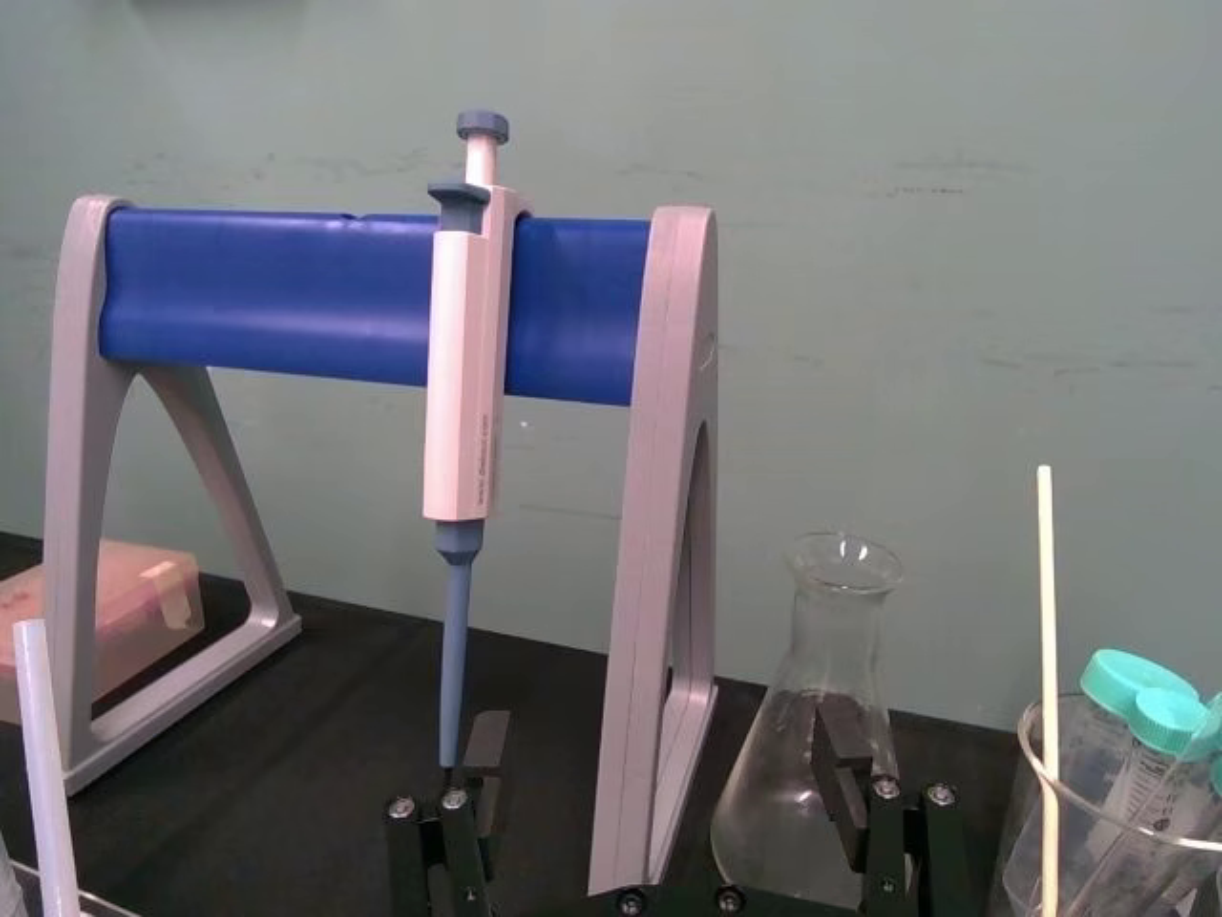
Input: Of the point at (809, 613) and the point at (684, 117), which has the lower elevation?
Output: point at (809, 613)
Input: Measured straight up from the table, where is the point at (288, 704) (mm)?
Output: 0
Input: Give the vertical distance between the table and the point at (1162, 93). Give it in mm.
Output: 338
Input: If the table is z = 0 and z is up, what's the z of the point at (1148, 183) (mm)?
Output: 283
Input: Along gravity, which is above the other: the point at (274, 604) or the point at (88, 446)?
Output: point at (88, 446)
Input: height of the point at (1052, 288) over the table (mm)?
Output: 211
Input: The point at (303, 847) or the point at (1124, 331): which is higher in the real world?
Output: point at (1124, 331)
